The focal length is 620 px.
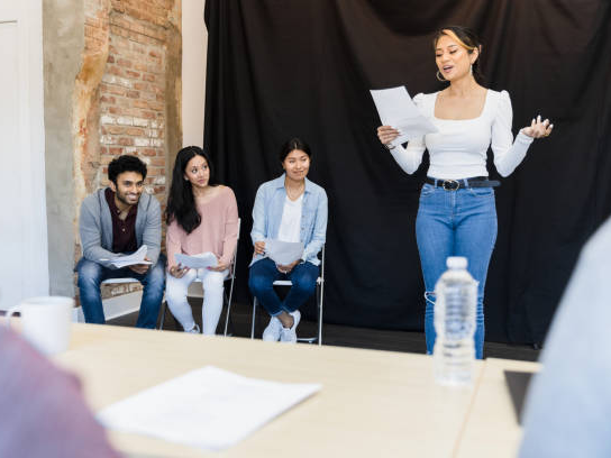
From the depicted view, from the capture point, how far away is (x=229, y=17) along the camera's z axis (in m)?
4.48

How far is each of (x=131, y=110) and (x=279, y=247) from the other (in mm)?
1763

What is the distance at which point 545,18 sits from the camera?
3772 millimetres

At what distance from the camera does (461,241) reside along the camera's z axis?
2.68m

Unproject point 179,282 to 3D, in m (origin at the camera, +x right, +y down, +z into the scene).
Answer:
(-0.72, 0.30, 3.53)

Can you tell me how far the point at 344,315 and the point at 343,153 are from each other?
1.14 m

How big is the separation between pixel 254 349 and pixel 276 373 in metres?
0.18

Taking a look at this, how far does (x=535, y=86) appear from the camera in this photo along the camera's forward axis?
3838 millimetres

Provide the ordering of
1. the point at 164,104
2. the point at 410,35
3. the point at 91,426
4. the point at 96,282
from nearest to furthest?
the point at 91,426
the point at 96,282
the point at 410,35
the point at 164,104

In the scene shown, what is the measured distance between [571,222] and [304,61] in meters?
2.05

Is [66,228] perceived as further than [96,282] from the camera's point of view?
Yes

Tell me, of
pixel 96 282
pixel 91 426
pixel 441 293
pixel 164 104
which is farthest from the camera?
pixel 164 104

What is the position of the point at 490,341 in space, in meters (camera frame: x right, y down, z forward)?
(1.20, 0.73, 4.06)

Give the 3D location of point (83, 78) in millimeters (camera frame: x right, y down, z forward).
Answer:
(-1433, -976, 3980)

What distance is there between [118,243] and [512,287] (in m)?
2.46

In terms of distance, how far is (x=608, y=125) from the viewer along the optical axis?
374 cm

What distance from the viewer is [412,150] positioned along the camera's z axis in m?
2.86

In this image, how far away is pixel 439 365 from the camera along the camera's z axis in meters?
1.20

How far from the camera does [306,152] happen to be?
149 inches

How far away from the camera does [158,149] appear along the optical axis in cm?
478

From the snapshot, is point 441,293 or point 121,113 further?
point 121,113

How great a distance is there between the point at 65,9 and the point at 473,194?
2.89 meters

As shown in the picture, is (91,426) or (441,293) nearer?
(91,426)
